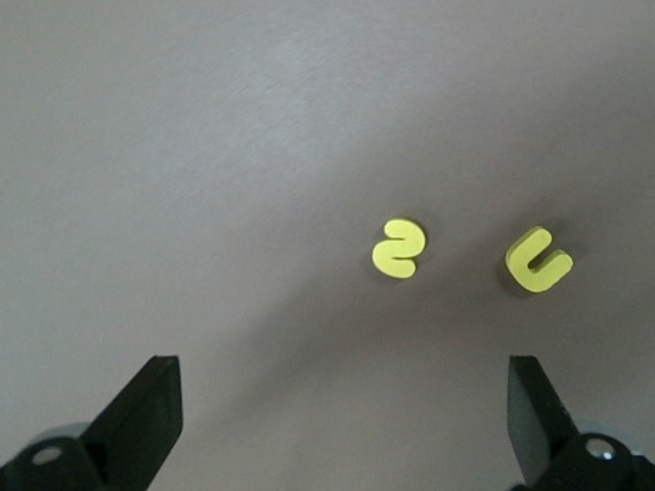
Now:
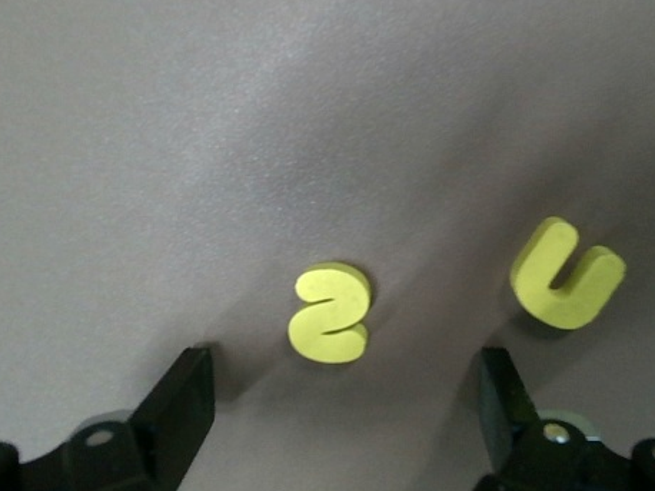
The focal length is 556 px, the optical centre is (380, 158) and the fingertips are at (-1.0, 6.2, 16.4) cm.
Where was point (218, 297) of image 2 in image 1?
[335, 223]
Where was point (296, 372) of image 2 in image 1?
[367, 280]
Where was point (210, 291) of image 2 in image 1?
[332, 218]
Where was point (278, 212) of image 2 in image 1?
[383, 180]
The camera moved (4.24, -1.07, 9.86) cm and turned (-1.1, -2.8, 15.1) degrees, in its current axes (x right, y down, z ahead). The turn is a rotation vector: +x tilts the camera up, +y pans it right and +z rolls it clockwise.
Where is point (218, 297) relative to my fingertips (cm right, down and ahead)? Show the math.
Same point in image 1: (335, 223)
Lens distortion: small
Corrected for the turn = (335, 223) rotated by (1.1, 2.8, -15.1) degrees = (379, 218)
Shift in x = 379 - 218 = 161 px
Pixels from centre = 379 - 380 = -1 px
Depth = (focal length · move right - pixels from centre · move ahead) / shift = (556 · 4.24 - (-1) · 9.86) / 161 = (2357.44 - (-9.86)) / 161 = 2367.3 / 161 = 14.7 cm
Right of the camera = (x - centre x) · depth / focal length = (218 - 380) · 14.7 / 556 = -4.3 cm
Down from the camera = (y - centre y) · depth / focal length = (297 - 158) · 14.7 / 556 = 3.7 cm
From the fingertips = (right, down, depth) - fingertips = (-4.3, 3.7, 14.7) - (-1.0, 6.2, 16.4) = (-3.3, -2.5, -1.7) cm
Between the fingers? no
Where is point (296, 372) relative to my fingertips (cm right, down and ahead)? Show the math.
Same point in image 1: (367, 280)
Lens distortion: small
Corrected for the turn = (367, 280) rotated by (1.1, 2.8, -15.1) degrees = (425, 265)
Shift in x = 425 - 296 = 129 px
Pixels from centre = 425 - 380 = 45 px
Depth = (focal length · move right - pixels from centre · move ahead) / shift = (556 · 4.24 - 45 · 9.86) / 129 = (2357.44 - 443.7) / 129 = 1913.74 / 129 = 14.8 cm
Right of the camera = (x - centre x) · depth / focal length = (296 - 380) · 14.8 / 556 = -2.2 cm
Down from the camera = (y - centre y) · depth / focal length = (372 - 158) · 14.8 / 556 = 5.7 cm
From the fingertips = (right, down, depth) - fingertips = (-2.2, 5.7, 14.8) - (-1.0, 6.2, 16.4) = (-1.2, -0.5, -1.6) cm
Between the fingers? yes
